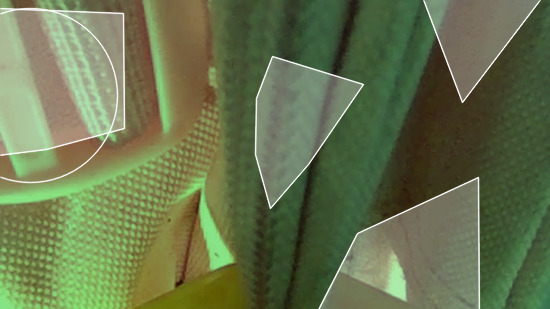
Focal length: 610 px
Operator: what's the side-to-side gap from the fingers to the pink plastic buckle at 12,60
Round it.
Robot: Left by 0.03 m.
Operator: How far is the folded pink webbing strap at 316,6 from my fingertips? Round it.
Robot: Around 0.05 m.
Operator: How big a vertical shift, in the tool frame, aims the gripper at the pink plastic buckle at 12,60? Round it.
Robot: Up by 0.04 m.
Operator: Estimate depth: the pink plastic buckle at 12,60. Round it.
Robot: Around 0.08 m.
